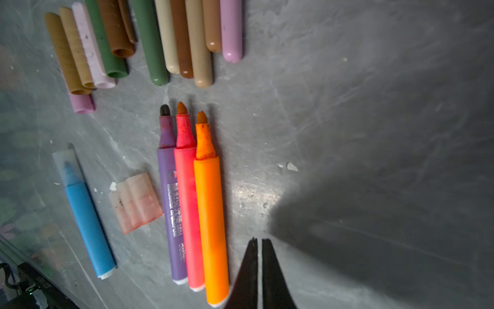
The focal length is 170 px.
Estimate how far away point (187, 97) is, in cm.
11.4
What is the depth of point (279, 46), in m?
0.086
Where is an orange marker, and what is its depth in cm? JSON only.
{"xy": [206, 162], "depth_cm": 10.2}
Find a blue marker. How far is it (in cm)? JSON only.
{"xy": [65, 161], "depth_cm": 17.9}
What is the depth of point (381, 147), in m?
0.077
